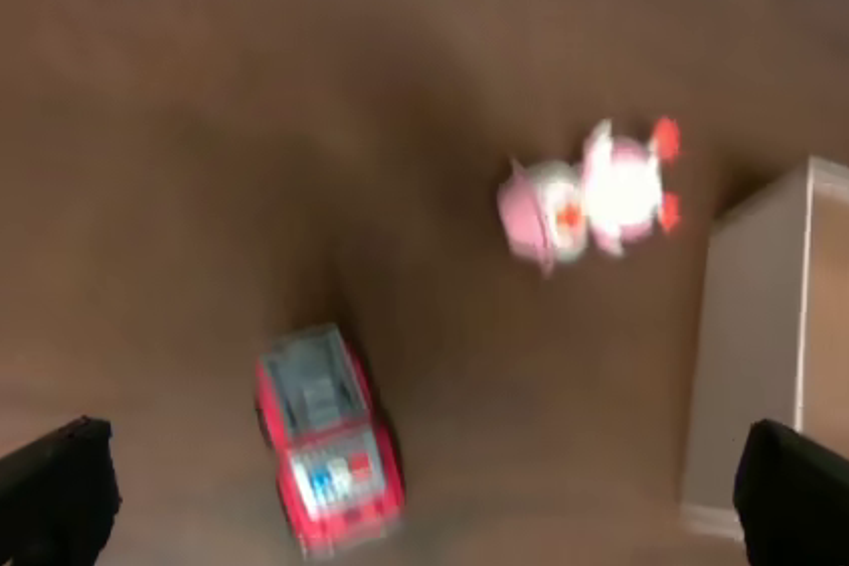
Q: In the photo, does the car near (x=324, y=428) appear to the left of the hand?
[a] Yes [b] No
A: a
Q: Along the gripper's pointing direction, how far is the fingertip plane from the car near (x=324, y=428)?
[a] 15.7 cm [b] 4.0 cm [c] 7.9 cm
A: a
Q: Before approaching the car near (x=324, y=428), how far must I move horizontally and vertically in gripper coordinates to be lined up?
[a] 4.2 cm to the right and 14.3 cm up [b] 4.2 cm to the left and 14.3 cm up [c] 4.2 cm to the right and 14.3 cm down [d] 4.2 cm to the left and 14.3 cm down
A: d
